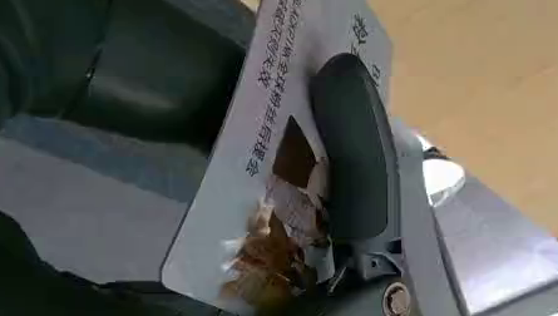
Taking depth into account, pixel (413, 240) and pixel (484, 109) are 98 cm apart.
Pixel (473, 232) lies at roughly 225 cm from the camera.
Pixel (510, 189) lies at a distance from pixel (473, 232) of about 194 cm.
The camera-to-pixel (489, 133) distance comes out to 38 cm.
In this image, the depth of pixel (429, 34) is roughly 30 cm.
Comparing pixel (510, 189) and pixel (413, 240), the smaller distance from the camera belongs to pixel (510, 189).
